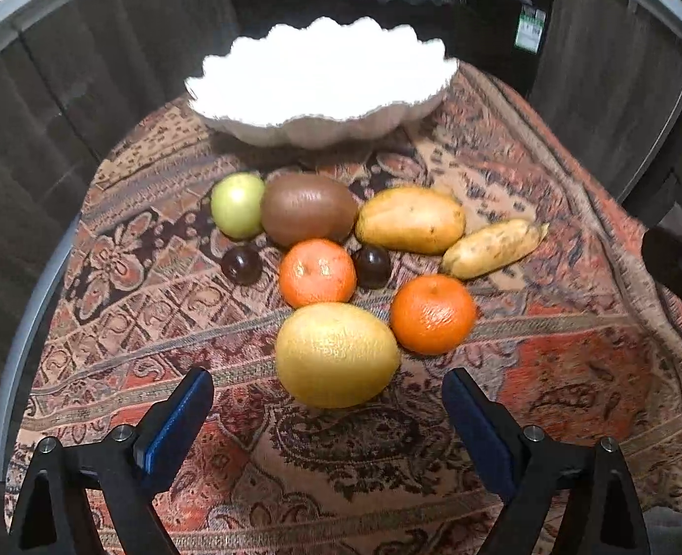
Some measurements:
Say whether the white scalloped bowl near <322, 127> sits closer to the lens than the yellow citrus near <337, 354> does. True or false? False.
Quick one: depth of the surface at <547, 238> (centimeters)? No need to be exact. I'd say 21 cm.
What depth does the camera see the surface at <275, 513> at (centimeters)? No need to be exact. Somewhere near 13 cm.
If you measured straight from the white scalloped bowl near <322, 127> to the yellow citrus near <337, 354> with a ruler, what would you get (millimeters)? That's roughly 162 mm.
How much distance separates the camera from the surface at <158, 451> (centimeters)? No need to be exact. Around 6 cm.
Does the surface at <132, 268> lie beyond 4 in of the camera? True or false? True.
